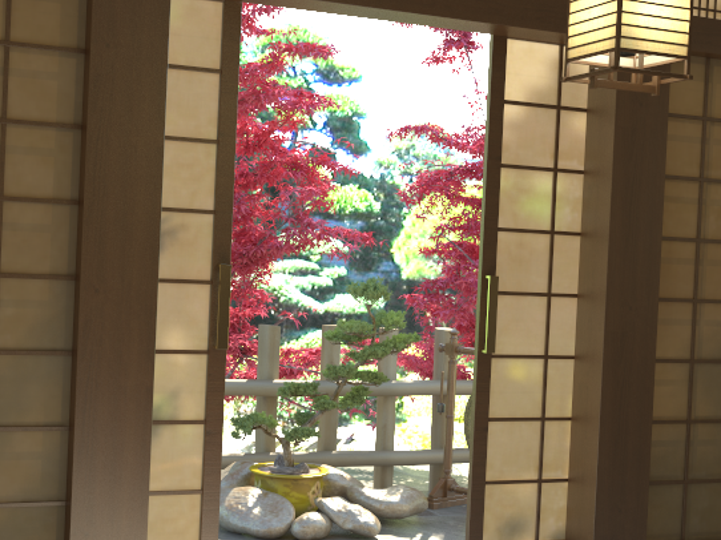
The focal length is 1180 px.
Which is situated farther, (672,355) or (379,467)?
(379,467)

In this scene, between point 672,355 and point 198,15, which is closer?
point 198,15

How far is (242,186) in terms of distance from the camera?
7948mm

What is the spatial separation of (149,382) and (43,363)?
0.35 m

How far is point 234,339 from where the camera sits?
7.68 m

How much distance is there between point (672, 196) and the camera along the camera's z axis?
487cm

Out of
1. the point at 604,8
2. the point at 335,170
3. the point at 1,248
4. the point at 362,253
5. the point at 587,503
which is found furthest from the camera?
the point at 362,253

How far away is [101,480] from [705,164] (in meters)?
2.76

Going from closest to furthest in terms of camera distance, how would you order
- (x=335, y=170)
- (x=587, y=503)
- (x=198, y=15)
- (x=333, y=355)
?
(x=198, y=15) < (x=587, y=503) < (x=333, y=355) < (x=335, y=170)

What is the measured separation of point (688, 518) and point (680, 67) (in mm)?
1856

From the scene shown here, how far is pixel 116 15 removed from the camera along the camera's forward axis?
3.82 metres

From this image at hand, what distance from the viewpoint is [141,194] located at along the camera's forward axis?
387 cm

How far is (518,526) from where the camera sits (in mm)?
4741

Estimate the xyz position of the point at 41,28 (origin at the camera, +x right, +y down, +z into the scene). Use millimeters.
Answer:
(-1039, -787, 3810)

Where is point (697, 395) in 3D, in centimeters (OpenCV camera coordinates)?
(139, 52, 495)

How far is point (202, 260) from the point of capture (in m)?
4.17

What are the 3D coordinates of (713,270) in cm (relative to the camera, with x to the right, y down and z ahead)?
(146, 0, 497)

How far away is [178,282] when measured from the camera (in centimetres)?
413

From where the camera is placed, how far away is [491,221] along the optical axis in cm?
464

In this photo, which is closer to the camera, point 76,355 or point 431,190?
point 76,355

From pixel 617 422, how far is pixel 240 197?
3355 millimetres

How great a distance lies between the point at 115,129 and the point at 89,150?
11 cm

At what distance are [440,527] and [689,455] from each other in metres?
1.87
